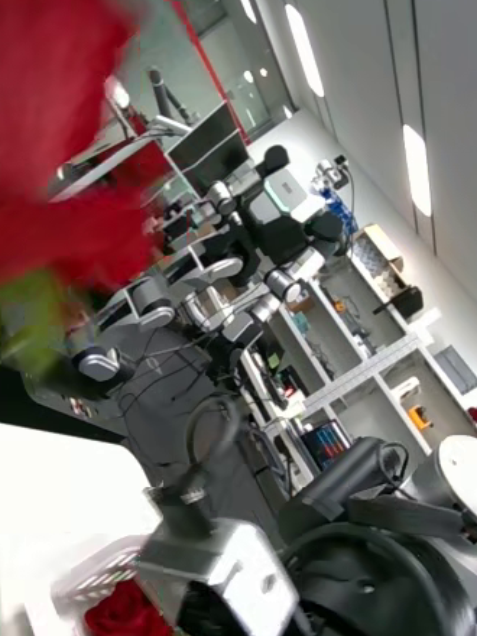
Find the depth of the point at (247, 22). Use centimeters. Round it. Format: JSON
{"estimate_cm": 615}
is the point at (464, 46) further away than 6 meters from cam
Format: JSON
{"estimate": false}
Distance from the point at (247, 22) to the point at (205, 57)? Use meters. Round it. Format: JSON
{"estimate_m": 0.58}
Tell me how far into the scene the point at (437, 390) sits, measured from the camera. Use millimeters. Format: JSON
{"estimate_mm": 5409}
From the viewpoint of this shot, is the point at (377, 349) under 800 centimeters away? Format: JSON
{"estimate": true}
